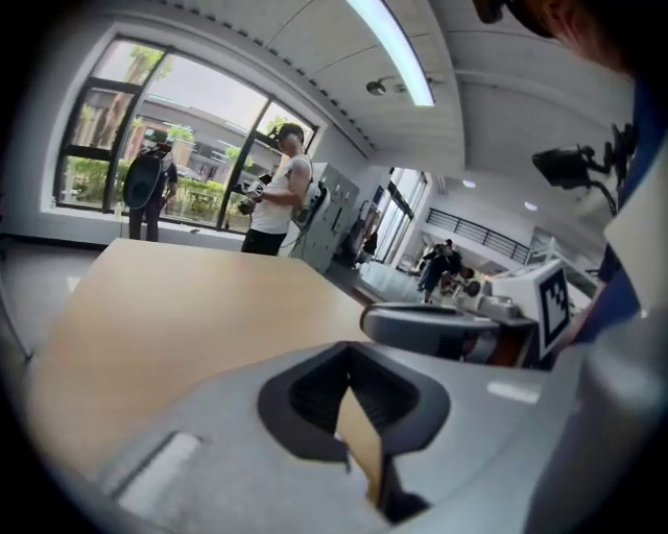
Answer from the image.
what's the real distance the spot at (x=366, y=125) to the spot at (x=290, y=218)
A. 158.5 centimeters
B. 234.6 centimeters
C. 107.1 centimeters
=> B. 234.6 centimeters
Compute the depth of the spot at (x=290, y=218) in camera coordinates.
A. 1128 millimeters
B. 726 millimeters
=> A. 1128 millimeters
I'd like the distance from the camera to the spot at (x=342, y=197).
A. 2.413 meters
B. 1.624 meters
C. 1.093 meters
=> A. 2.413 meters
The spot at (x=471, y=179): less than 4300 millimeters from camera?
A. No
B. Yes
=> B. Yes
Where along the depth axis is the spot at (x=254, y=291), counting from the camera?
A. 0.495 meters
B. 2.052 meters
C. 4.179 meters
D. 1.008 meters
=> A. 0.495 meters
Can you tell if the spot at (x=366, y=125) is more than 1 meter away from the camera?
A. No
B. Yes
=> B. Yes
